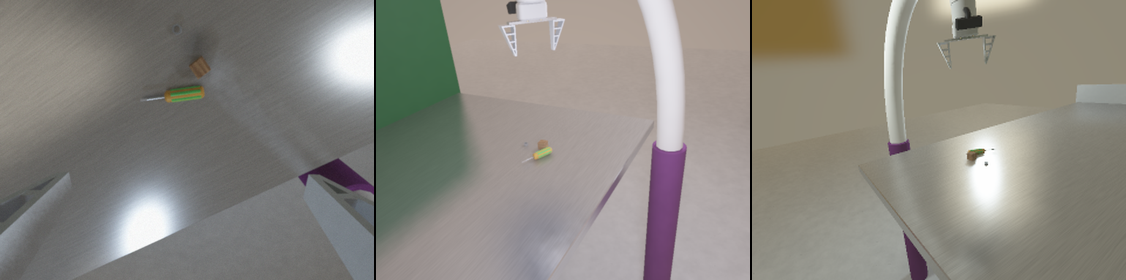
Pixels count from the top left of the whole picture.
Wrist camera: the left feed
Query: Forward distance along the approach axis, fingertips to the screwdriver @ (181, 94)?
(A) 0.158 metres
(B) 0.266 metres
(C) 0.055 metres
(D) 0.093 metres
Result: B
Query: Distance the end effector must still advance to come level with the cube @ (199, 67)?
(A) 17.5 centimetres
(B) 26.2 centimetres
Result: B
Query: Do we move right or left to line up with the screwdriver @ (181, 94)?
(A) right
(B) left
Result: B
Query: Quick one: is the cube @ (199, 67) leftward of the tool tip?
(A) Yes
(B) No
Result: B
